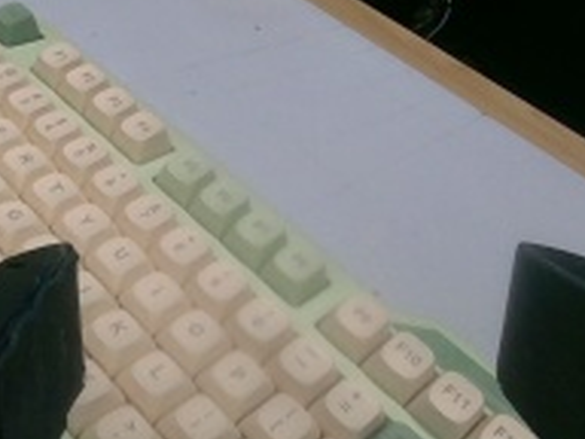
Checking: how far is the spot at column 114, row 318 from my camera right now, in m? 0.194
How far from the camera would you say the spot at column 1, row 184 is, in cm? 22.3
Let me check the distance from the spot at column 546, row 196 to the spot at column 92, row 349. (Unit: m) 0.283
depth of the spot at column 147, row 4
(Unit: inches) 16.8
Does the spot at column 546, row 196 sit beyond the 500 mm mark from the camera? No.
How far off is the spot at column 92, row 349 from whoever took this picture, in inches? 7.4
